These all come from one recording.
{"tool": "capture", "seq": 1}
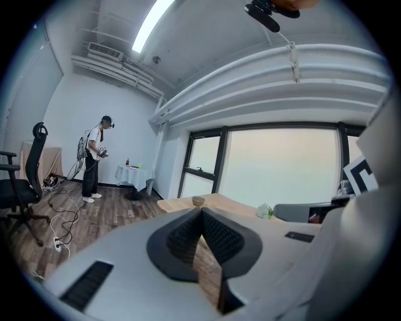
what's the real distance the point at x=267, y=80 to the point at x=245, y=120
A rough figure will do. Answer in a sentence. The actual distance between the point at x=267, y=80 and the point at x=245, y=120 is close to 60 cm.
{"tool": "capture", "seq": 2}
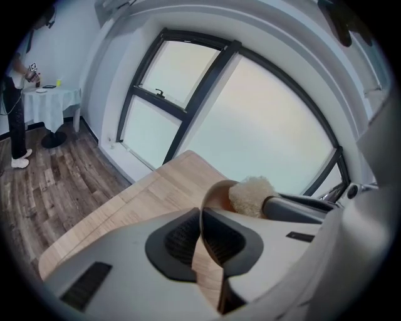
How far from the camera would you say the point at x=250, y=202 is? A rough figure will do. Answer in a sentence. The point at x=250, y=202 has a depth from the camera of 10 cm.
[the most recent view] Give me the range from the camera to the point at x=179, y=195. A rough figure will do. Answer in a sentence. The z-distance from the camera to the point at x=179, y=195 is 29 cm.
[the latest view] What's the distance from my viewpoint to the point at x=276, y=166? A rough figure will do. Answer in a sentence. Measured from the camera, the point at x=276, y=166 is 82 cm away.
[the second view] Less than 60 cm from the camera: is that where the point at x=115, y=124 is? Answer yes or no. No
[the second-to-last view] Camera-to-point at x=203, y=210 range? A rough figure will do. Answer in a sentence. The point at x=203, y=210 has a depth from the camera of 10 cm.
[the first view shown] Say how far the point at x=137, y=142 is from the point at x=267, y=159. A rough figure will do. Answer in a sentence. The estimated distance from the point at x=267, y=159 to the point at x=137, y=142 is 279 cm.
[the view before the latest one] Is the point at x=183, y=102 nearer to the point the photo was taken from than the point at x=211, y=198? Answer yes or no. No
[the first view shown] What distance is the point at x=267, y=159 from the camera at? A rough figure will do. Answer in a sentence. In camera coordinates, the point at x=267, y=159 has a depth of 108 cm.
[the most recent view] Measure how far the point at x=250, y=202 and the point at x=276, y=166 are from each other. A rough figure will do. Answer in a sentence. The real-world distance between the point at x=250, y=202 and the point at x=276, y=166 is approximately 103 cm.
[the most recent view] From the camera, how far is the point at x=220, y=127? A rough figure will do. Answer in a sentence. Relative to the camera, the point at x=220, y=127 sits at a depth of 86 cm.
